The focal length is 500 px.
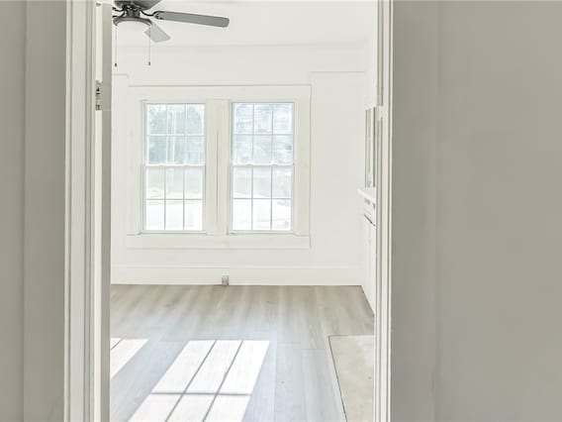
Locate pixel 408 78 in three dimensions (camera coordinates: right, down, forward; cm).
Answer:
(35, -36, 136)

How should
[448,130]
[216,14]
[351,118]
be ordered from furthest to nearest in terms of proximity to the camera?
[351,118] → [216,14] → [448,130]

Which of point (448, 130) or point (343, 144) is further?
point (343, 144)

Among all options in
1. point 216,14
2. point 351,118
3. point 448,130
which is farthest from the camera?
point 351,118

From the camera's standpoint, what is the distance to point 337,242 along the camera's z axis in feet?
18.5

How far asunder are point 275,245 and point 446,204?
4.38 m

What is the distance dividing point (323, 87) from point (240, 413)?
153 inches

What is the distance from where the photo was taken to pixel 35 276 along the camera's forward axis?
1391 millimetres

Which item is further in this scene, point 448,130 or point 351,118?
point 351,118

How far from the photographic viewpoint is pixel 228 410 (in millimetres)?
2631

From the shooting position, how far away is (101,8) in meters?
1.72

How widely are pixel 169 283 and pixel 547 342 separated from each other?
4800 millimetres

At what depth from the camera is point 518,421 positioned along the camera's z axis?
140 centimetres

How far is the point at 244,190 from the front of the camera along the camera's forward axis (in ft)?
19.0

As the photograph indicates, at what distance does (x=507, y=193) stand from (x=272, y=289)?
4293 millimetres

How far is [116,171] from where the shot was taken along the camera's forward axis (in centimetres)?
570

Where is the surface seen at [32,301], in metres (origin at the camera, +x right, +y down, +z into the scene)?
(-0.70, 0.25, 1.39)

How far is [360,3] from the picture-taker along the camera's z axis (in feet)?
13.2

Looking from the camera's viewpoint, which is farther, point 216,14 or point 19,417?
point 216,14

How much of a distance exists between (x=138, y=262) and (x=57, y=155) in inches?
179

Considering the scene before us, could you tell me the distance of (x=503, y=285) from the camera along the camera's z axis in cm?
139

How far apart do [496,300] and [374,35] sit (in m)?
4.17

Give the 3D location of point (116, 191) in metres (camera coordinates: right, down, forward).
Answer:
(-1.90, -0.22, 5.73)
